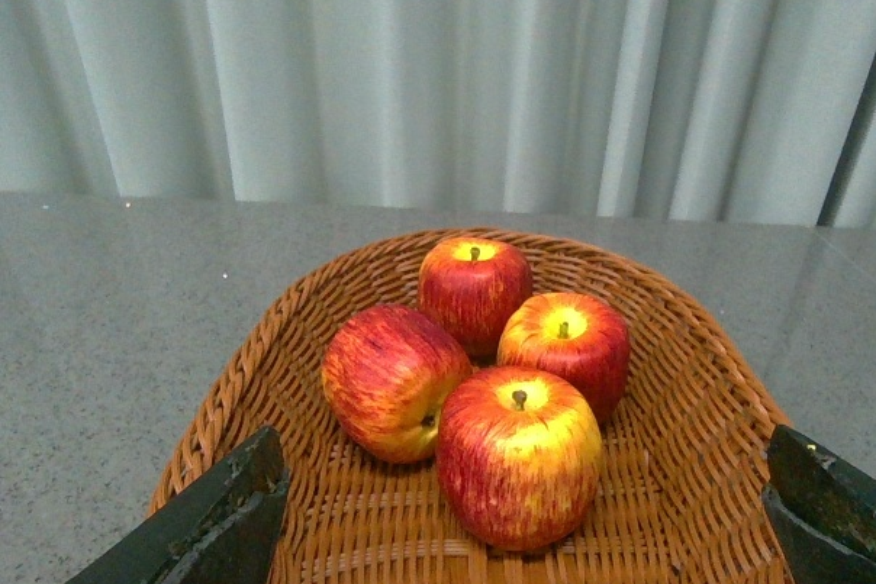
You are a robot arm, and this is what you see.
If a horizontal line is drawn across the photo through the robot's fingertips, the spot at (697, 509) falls below it.
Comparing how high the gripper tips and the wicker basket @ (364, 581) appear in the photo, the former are higher.
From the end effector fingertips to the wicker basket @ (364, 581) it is 16.8cm.
